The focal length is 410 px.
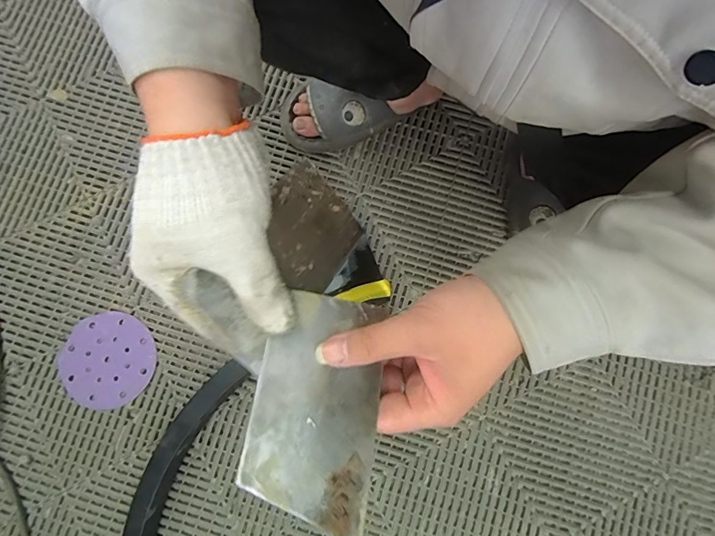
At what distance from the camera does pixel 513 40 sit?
0.20 m

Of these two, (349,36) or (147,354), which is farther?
(147,354)

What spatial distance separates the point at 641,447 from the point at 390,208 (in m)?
0.51

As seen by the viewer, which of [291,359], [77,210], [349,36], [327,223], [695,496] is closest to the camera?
[291,359]

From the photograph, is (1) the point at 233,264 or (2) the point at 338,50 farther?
(2) the point at 338,50

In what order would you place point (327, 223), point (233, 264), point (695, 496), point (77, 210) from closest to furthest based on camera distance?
1. point (233, 264)
2. point (327, 223)
3. point (695, 496)
4. point (77, 210)

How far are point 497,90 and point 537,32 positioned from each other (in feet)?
0.14

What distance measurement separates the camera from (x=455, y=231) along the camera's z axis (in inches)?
26.17

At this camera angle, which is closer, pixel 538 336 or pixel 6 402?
pixel 538 336

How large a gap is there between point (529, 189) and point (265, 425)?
0.52 m

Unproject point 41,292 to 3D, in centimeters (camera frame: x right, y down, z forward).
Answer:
(-49.2, 3.9, 64.2)

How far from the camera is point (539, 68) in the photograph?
0.675ft

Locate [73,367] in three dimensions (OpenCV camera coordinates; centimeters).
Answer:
(-42.6, 15.0, 61.7)

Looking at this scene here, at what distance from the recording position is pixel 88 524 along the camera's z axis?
0.58m

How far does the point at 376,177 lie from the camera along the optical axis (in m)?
0.68

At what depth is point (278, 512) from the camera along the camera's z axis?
59.0cm

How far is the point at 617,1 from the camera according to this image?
15.7 centimetres

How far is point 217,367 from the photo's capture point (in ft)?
2.08

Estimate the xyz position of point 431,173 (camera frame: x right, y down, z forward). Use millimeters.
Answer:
(122, -156, 676)

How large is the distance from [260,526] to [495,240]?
551 mm

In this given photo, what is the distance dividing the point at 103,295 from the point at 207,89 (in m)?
0.55

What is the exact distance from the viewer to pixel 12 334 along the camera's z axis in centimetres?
62.2

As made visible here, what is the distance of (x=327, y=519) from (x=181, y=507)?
47.9 centimetres
